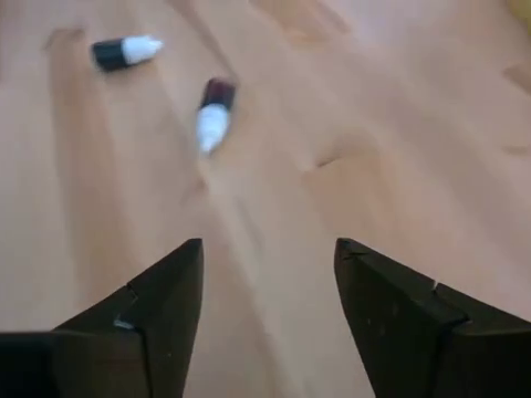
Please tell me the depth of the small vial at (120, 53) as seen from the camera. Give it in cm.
25.0 cm.

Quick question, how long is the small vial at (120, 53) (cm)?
My estimate is 4.9 cm.

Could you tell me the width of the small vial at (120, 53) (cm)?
Looks like 1.9 cm.

